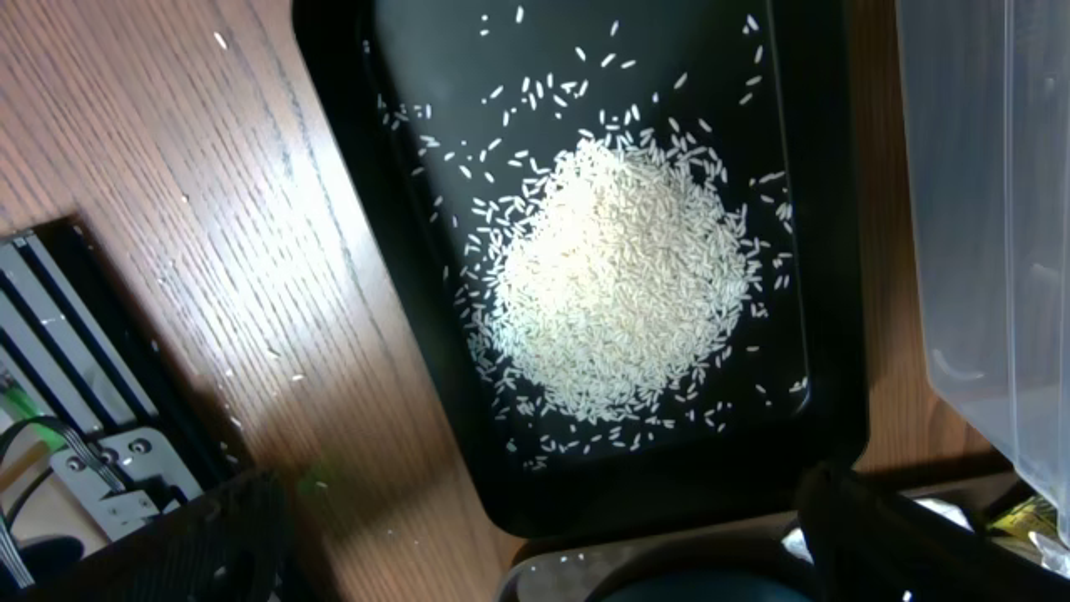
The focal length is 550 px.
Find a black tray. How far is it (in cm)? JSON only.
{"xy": [708, 475], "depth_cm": 29.7}
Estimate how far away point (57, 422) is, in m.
0.279
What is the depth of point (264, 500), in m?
0.089
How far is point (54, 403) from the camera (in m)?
0.276
